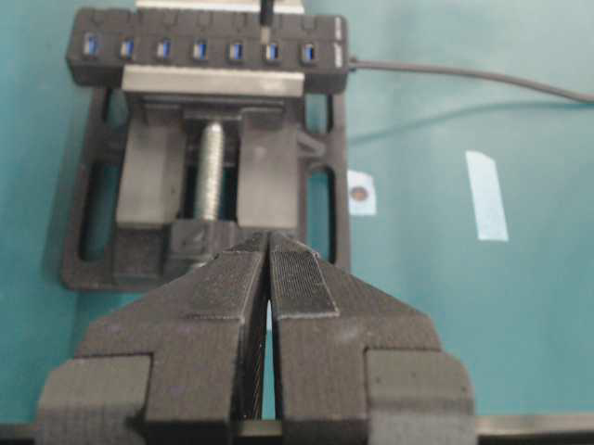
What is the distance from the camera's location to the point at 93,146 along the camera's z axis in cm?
35.0

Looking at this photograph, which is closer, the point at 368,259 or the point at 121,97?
the point at 368,259

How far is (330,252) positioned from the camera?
1.107 feet

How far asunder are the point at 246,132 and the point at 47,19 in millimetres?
181

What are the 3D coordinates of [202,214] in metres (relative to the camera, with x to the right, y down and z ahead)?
(-0.042, -0.002, 0.300)

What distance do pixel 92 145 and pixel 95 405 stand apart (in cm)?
29.7

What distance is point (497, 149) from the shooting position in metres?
0.376

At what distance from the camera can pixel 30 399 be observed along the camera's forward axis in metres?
0.293

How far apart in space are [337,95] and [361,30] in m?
0.066

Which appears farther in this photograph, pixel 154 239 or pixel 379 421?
pixel 154 239

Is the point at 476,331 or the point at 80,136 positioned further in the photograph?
the point at 80,136

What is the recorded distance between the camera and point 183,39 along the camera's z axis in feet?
1.084

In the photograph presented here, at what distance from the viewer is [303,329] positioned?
0.284 feet

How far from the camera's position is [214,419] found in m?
0.074

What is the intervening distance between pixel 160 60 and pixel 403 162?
0.157m

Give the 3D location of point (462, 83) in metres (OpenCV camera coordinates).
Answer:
(0.120, -0.092, 0.399)

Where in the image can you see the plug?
(266,12)

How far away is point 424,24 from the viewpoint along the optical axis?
1.384 feet
